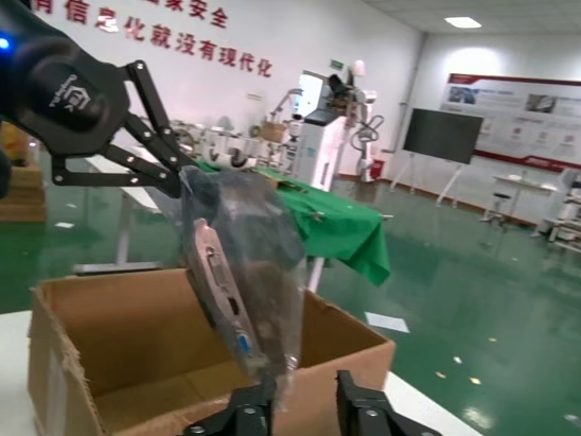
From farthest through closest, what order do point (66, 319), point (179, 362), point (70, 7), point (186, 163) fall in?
point (70, 7) → point (179, 362) → point (66, 319) → point (186, 163)

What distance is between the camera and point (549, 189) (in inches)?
235.91

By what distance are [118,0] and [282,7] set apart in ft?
7.929

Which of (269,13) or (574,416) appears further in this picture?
(269,13)

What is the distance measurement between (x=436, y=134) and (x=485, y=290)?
3.830 meters

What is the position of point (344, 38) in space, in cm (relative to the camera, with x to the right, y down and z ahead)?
(89.7, -301.2, 705.1)

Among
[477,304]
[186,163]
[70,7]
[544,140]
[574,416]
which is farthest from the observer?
[544,140]

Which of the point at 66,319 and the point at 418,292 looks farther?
the point at 418,292

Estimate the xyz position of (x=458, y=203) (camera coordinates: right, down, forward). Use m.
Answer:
(2.785, -0.244, 6.925)

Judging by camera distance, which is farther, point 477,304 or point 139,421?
point 477,304

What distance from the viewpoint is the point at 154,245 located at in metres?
3.201

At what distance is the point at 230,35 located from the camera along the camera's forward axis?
20.573 feet

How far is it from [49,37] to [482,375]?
2.458 meters

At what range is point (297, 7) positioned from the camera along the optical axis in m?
6.601

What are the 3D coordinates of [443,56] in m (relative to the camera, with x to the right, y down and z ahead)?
(2.593, -2.731, 7.106)

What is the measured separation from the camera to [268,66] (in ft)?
21.797

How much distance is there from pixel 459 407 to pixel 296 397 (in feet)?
5.970

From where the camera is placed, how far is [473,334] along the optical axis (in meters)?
2.664

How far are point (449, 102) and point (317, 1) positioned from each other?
8.893 ft

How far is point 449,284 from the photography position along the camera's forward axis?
3.527 meters

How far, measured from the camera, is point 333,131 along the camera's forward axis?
3251mm

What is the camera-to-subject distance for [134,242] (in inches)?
124.75

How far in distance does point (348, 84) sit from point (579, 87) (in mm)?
4392
